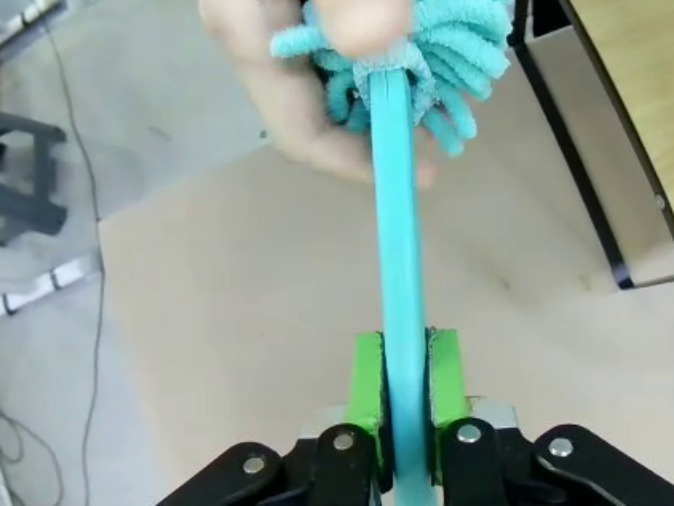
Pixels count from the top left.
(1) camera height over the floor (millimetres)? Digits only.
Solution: 427
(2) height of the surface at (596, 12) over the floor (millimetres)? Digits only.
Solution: 161
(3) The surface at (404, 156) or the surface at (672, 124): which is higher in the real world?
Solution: surface at (404, 156)
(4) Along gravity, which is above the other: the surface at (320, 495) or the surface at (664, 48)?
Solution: surface at (320, 495)
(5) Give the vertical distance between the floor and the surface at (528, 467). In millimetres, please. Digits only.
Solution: 320
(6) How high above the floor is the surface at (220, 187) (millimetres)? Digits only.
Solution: 0
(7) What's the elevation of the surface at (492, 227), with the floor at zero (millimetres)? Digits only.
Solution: 0
